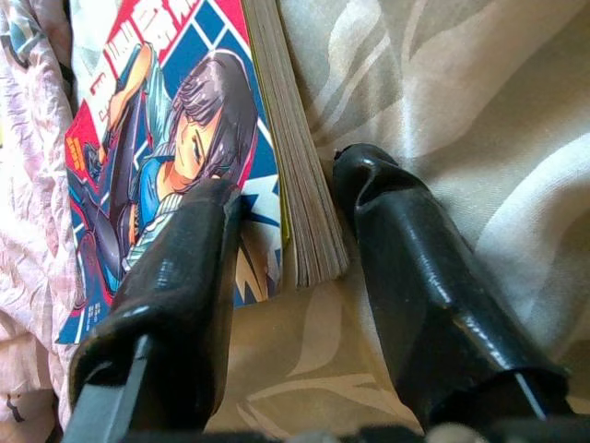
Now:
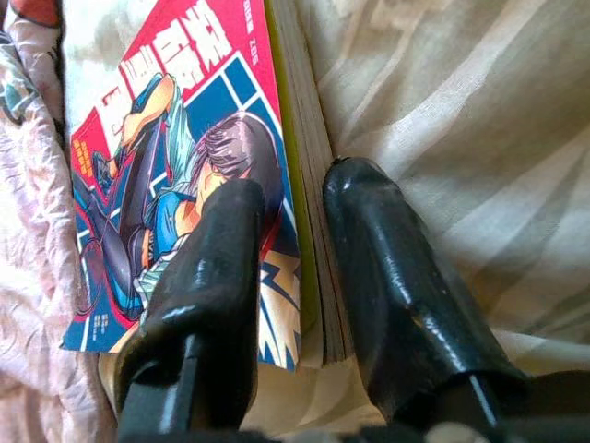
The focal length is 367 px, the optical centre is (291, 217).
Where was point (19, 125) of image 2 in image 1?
[26, 68]
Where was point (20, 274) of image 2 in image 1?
[26, 227]
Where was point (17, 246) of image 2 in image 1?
[24, 198]
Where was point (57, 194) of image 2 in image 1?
[62, 150]
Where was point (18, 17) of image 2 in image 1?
out of view
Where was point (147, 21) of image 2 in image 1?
out of view
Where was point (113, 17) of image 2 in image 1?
out of view
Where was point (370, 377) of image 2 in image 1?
on the gripper
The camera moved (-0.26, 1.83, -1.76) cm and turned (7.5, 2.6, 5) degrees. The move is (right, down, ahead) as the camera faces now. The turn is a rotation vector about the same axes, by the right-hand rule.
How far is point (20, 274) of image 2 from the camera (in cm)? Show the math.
Same point in image 1: (26, 227)
Lens distortion: small
Without the rotation = (26, 227) rotated by (-7.5, -2.6, -5) degrees = (-1, 302)
Shift in y = 302 - 274 = 28 px
Pixels from centre = 302 - 217 = 85 px
Depth = (focal length * move down - pixels from centre * move ahead) / shift = (367 * 1.83 - 85 * (-1.76)) / 28 = (671.61 - (-149.6)) / 28 = 821.21 / 28 = 29.3 cm
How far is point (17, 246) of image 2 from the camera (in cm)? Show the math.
Same point in image 1: (24, 198)
Lens distortion: small
Without the rotation = (24, 198) rotated by (-7.5, -2.6, -5) degrees = (-3, 271)
Shift in y = 271 - 246 = 25 px
Pixels from centre = 271 - 217 = 54 px
Depth = (focal length * move down - pixels from centre * move ahead) / shift = (367 * 1.83 - 54 * (-1.76)) / 25 = (671.61 - (-95.04)) / 25 = 766.65 / 25 = 30.7 cm
